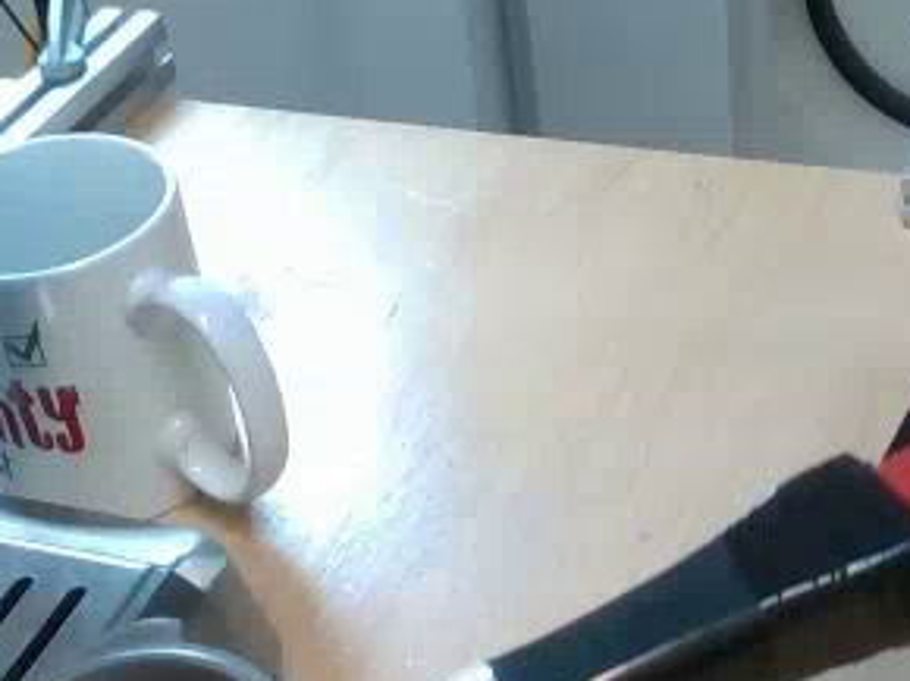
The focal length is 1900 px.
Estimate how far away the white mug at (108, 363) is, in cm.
58.6
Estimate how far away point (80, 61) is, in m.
0.765
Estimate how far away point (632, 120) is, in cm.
146.9
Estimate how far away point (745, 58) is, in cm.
143.6
